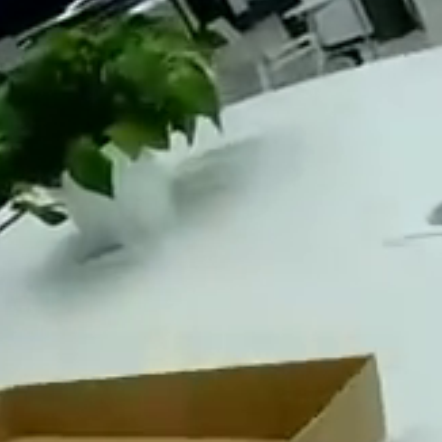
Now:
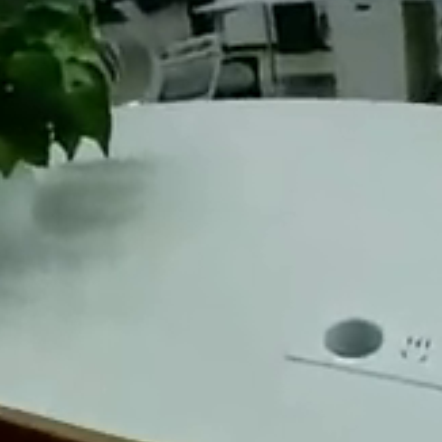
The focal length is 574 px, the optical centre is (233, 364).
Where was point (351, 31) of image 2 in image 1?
[436, 2]
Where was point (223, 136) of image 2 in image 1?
[325, 97]
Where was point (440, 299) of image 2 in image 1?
out of view
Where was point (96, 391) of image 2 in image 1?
[235, 302]
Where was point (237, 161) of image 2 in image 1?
[339, 116]
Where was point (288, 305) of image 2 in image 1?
[394, 203]
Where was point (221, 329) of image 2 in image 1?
[338, 234]
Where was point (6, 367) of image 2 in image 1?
[157, 307]
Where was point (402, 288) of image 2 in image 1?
out of view
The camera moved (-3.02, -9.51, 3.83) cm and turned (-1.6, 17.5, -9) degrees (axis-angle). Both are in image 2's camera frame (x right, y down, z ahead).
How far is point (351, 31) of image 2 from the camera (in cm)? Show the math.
In image 1: (436, 2)
Lens distortion: too large to triangulate
Estimated depth ~ 257.2 cm
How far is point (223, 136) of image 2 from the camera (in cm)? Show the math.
In image 1: (325, 97)
Lens distortion: too large to triangulate
Estimated depth ~ 80.5 cm
